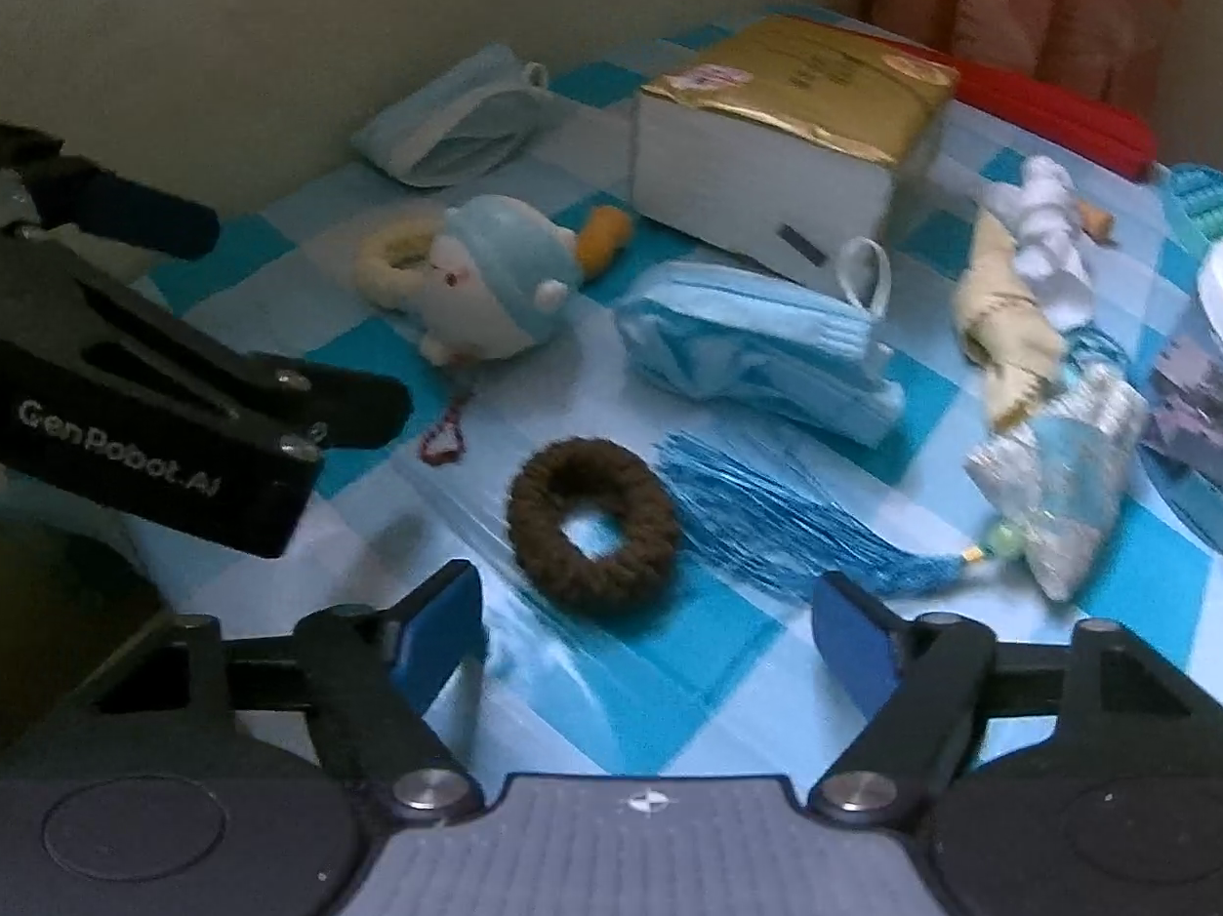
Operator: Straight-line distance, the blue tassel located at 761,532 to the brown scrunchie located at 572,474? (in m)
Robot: About 0.050 metres.
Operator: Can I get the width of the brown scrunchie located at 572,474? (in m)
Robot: 0.040 metres, roughly.
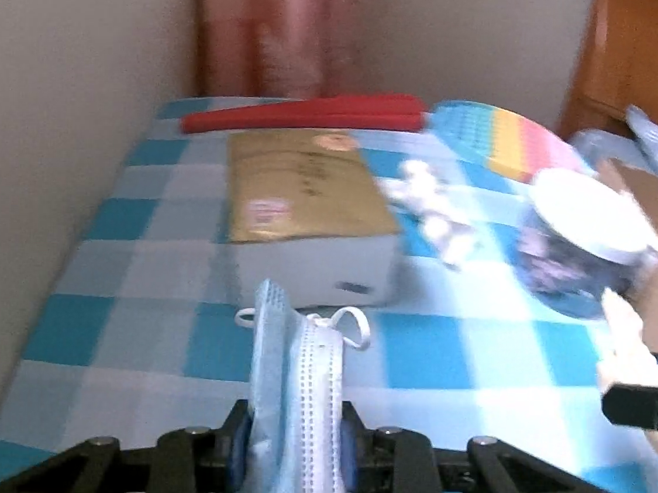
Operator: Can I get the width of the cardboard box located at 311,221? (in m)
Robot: 0.090 metres, roughly.
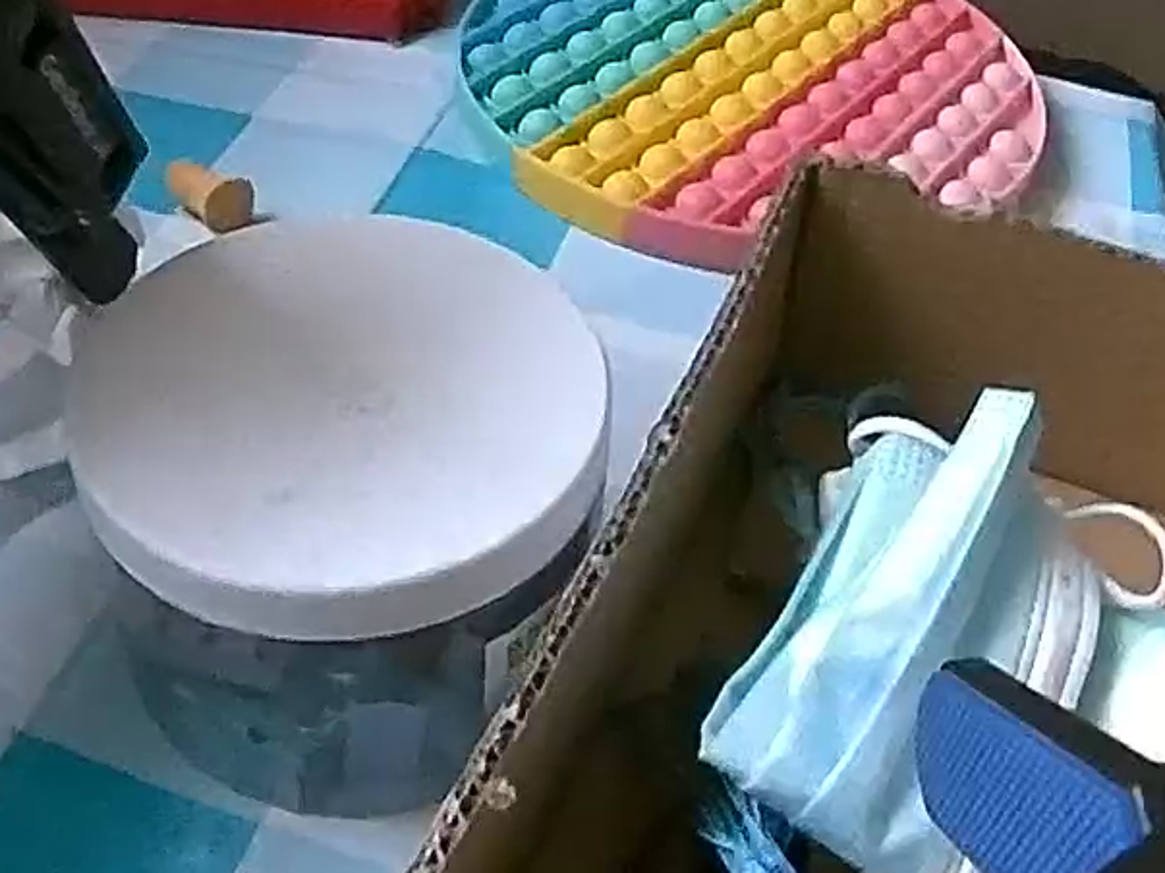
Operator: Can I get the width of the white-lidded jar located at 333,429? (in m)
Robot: 0.084 metres, roughly.
